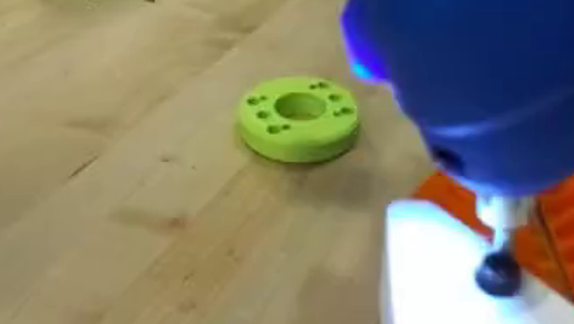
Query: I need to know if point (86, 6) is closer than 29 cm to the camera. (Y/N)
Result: N.
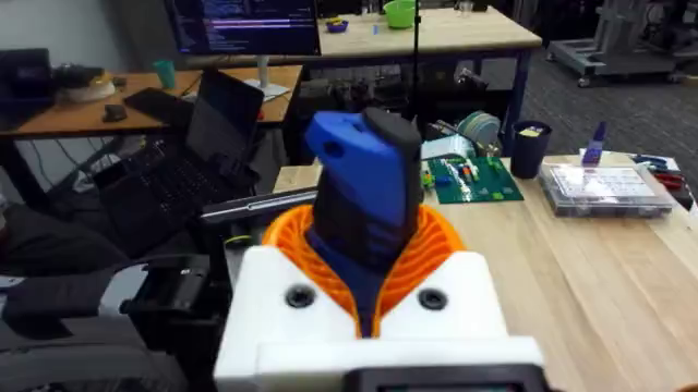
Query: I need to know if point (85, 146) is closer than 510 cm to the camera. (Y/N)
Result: Y.
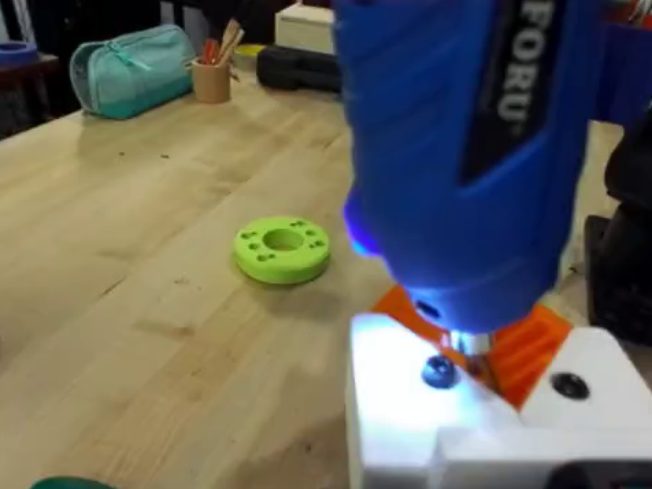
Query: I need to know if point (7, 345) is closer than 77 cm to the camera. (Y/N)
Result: Y.
